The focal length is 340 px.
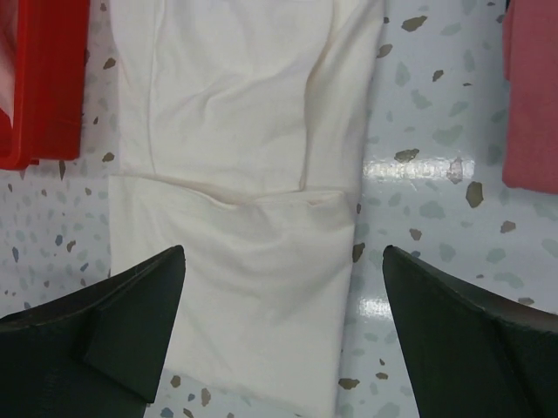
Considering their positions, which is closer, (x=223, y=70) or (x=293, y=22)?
(x=293, y=22)

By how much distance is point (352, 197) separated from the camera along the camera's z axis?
0.30 metres

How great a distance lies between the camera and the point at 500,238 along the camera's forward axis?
262 mm

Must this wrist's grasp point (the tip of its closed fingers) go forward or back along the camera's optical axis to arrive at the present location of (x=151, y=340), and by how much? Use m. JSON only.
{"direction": "back", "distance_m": 0.037}

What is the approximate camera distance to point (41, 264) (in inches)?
17.56

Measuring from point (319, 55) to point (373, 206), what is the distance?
14.3cm

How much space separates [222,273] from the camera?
1.050 feet

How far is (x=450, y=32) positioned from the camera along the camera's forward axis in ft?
0.88

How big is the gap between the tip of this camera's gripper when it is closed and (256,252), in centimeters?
18.1

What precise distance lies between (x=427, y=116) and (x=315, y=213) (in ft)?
0.41

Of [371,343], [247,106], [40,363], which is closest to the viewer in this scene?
[40,363]

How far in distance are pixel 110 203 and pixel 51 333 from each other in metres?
0.32

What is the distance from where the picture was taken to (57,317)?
0.239 feet

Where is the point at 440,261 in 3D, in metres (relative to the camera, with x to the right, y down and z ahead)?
(0.126, 0.039, 0.278)

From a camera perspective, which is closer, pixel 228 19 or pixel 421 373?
pixel 421 373

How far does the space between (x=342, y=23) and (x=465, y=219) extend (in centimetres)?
19.7

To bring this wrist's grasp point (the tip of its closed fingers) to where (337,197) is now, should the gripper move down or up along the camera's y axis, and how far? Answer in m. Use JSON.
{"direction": "up", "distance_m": 0.033}

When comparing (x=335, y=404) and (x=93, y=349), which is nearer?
(x=93, y=349)

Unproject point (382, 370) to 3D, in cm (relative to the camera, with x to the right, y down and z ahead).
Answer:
(8.4, 13.7, 29.8)

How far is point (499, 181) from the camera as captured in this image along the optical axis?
0.26 metres

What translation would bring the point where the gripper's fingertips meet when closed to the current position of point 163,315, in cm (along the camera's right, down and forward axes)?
(-4.3, 1.9, -2.6)

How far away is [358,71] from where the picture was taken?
29.3 centimetres

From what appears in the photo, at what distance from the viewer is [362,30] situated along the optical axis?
0.29 meters

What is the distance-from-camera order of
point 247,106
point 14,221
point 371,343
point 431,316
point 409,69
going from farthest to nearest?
point 14,221, point 247,106, point 371,343, point 409,69, point 431,316

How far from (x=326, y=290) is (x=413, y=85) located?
0.623 ft

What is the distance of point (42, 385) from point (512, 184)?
0.795 feet

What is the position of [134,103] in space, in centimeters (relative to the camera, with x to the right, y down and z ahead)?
(-16.6, -12.2, 37.3)
